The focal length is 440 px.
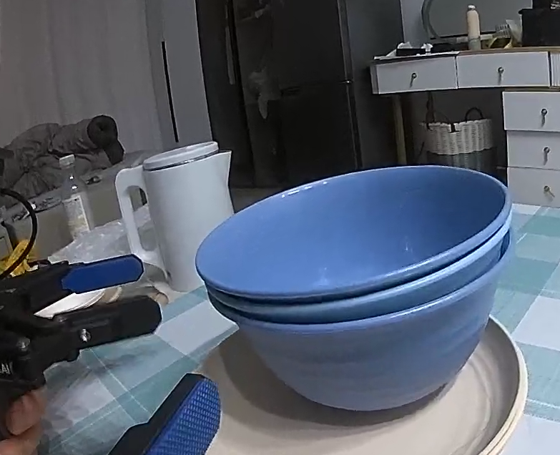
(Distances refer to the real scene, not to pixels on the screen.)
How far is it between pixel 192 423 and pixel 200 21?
3.648 metres

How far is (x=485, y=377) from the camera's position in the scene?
265mm

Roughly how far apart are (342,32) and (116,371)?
7.417 feet

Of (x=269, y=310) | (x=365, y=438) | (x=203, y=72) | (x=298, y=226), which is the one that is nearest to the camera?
(x=269, y=310)

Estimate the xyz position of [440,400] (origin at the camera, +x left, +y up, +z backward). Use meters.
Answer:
(-0.104, -0.118, -0.265)

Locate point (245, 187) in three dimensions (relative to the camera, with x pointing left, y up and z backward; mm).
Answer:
(285, 325, -3557)

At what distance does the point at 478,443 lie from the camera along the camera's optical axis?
0.213 m

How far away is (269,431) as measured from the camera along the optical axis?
0.883 ft

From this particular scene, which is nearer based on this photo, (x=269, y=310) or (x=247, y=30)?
(x=269, y=310)

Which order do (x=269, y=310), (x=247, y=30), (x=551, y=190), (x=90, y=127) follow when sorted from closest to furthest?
(x=269, y=310)
(x=551, y=190)
(x=90, y=127)
(x=247, y=30)

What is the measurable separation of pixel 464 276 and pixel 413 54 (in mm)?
2277

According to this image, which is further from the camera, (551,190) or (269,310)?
(551,190)

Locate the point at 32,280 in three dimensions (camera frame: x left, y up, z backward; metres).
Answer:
(0.141, -0.025, -0.215)

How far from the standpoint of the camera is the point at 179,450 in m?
0.094

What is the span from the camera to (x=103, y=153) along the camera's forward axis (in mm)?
2161

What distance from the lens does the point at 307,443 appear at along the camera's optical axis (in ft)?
0.838

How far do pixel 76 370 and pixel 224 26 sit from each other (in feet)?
10.423

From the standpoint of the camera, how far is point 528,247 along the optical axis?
1.614ft

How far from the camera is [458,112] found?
2.303 meters

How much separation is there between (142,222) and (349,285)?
81.6 centimetres

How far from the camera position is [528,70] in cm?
164.1

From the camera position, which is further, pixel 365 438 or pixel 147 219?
pixel 147 219

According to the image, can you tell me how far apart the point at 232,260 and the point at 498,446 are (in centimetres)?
19.3
